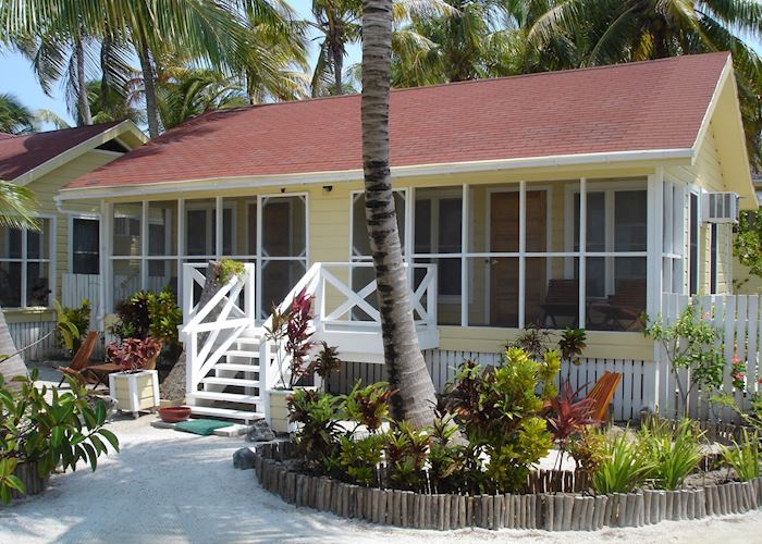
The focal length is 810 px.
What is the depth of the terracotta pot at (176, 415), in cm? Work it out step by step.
Edges: (158, 414), (191, 413)
Real span ≈ 41.7 cm
Span in the image = √((191 - 158)² + (414 - 413)²) = 33 px
Depth = focal length · real span / span in the image = 810 · 41.7 / 33 = 1023.5 cm
